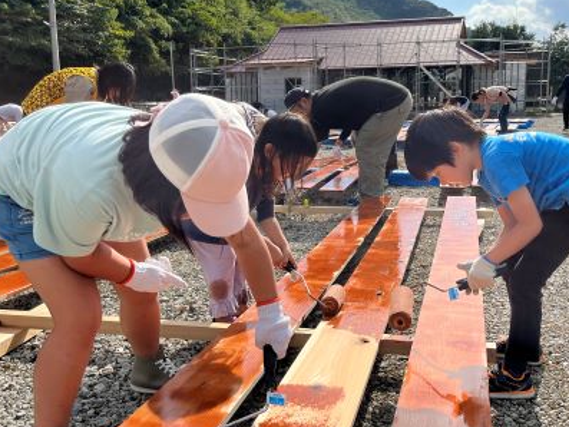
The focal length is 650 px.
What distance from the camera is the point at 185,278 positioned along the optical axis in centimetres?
484

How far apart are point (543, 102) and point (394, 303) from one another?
3071 centimetres

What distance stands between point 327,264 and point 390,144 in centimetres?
260

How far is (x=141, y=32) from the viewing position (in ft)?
127

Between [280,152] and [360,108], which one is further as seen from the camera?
[360,108]

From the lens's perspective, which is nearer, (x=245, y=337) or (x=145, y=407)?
(x=145, y=407)

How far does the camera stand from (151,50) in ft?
130

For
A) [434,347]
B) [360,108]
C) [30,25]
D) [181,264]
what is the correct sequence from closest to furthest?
[434,347]
[181,264]
[360,108]
[30,25]

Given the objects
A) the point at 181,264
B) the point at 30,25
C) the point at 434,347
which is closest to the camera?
the point at 434,347

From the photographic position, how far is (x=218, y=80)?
34867mm

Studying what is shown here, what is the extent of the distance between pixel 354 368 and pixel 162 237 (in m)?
3.69

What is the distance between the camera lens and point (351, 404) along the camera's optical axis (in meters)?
2.29

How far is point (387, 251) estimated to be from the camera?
15.4ft

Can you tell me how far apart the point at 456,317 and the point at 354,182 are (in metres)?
5.54

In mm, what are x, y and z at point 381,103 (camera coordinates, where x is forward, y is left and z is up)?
(6464, -972, 1092)

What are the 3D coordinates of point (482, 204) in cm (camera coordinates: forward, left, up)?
(791, -242, 11)

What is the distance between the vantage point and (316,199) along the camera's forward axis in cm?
789

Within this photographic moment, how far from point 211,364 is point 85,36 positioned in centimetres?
3347

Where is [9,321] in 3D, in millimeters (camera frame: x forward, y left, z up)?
(3514, 1468, -578)

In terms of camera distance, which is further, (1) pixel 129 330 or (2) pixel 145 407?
(1) pixel 129 330

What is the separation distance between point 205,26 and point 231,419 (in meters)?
45.2

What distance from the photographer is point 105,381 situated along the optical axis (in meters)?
3.04

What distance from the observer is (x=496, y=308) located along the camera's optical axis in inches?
155
